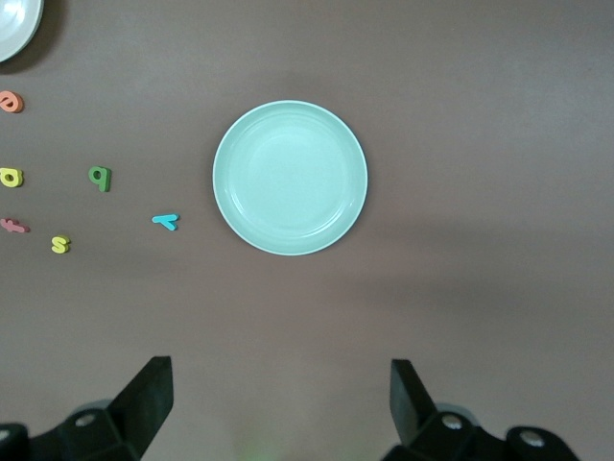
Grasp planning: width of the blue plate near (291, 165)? Close to 19.6 centimeters.
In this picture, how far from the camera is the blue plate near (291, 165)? Roughly 49.1 centimeters.
